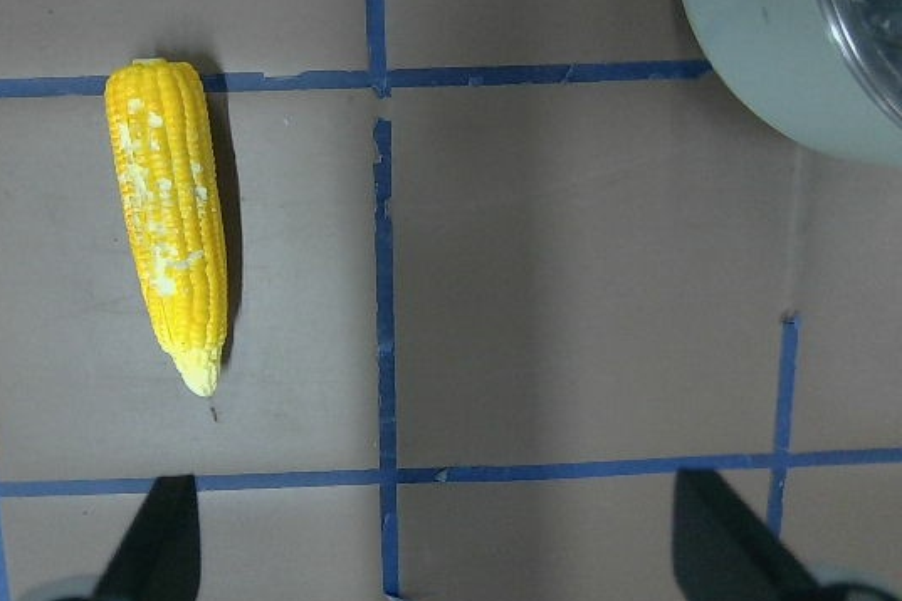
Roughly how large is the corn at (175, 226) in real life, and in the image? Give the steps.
Physical span ~ 18.3 cm
Opposite edges: (148, 60), (203, 395)
Apparent span = sqrt((203 - 148)**2 + (395 - 60)**2) = 339 px
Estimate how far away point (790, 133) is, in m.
0.39
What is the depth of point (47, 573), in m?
0.48
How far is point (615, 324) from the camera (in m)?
0.46
